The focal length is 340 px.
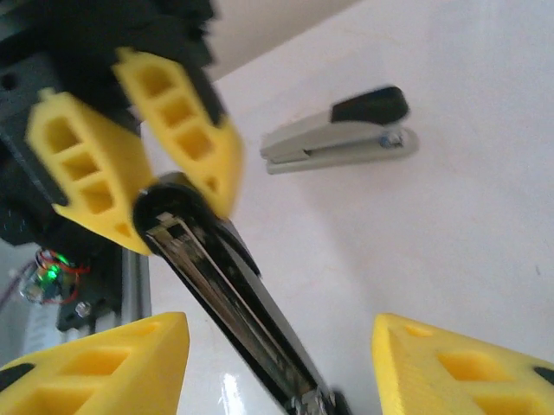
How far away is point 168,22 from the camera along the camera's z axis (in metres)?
0.107

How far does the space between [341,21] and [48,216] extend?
480mm

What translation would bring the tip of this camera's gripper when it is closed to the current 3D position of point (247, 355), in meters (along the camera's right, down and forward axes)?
(-0.014, 0.030, 0.052)

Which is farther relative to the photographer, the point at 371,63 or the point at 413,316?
the point at 371,63

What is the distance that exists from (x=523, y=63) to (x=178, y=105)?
367 millimetres

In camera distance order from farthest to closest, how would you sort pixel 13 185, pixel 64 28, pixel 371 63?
pixel 371 63 → pixel 13 185 → pixel 64 28

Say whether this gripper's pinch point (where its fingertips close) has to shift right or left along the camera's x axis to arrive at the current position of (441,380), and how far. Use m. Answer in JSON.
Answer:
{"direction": "right", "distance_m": 0.028}

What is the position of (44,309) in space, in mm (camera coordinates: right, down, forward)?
(-253, 112, 369)

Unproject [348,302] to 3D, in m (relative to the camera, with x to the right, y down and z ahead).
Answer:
(0.054, 0.071, 0.253)

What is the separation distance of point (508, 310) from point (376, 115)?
0.176 m

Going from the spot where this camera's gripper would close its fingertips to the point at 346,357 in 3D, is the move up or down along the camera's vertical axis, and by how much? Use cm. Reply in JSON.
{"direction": "down", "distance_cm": 6.8}

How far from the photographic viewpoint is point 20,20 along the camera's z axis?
0.105 meters

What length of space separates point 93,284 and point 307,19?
549 millimetres

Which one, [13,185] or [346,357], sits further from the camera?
[13,185]

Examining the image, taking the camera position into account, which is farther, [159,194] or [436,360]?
[159,194]

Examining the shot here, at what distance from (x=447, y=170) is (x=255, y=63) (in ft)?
1.202

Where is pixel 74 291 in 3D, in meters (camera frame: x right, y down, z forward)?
(-0.211, 0.089, 0.354)

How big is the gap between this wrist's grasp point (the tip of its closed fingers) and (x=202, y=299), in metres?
0.048

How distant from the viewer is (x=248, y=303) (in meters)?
0.137

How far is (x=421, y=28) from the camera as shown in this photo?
43.2cm

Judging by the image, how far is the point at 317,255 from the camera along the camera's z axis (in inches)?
11.30

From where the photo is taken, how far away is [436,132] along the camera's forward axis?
0.320m

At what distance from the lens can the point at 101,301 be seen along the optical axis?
1.102 ft

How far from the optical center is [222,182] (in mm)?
123

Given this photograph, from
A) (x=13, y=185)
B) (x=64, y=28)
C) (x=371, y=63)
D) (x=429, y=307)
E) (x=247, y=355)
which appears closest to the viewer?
(x=64, y=28)

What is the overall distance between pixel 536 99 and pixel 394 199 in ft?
0.518

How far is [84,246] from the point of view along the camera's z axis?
35.9 centimetres
